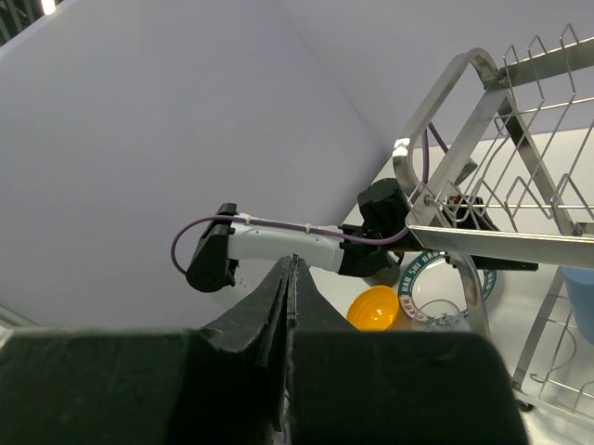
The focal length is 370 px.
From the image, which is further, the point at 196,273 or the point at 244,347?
the point at 196,273

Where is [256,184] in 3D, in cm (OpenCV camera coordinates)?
(-13.5, -10.0, 103.6)

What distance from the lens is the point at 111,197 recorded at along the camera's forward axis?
0.845 metres

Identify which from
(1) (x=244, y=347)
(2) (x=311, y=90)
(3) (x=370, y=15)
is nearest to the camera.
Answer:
(1) (x=244, y=347)

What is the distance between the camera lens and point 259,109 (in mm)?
1032

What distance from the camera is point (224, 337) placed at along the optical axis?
0.232ft

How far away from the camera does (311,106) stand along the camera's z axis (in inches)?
44.08

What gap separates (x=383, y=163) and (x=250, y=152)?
499 mm

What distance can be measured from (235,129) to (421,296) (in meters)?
0.642

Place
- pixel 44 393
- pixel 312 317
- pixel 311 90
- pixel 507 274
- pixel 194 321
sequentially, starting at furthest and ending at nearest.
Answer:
pixel 311 90, pixel 194 321, pixel 507 274, pixel 312 317, pixel 44 393

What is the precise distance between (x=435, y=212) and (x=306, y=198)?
76.9cm

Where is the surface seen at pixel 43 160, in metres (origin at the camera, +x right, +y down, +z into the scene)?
(-0.561, -0.128, 0.774)

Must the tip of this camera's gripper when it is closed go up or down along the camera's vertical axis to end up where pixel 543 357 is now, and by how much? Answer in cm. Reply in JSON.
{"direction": "down", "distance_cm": 18.2}

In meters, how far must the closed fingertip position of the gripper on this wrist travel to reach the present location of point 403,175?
0.244

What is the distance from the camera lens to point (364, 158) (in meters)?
1.232

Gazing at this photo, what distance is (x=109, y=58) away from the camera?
0.833 m

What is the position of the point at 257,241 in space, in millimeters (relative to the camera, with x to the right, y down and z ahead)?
(-70, 32, 545)

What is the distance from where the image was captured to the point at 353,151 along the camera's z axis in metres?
1.208

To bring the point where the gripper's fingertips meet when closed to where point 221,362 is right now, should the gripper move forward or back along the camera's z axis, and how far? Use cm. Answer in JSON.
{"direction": "back", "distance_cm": 10.6}

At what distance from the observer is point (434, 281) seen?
0.746 metres

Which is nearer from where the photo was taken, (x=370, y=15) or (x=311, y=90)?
(x=370, y=15)

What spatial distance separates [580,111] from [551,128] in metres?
0.072

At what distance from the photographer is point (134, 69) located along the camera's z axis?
86.0 cm

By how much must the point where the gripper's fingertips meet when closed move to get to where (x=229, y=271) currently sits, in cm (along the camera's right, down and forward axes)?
(-11.2, 6.2, 42.7)

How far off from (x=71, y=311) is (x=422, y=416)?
0.962 m

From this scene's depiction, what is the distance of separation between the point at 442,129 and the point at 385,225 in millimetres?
629

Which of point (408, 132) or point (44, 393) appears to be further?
point (408, 132)
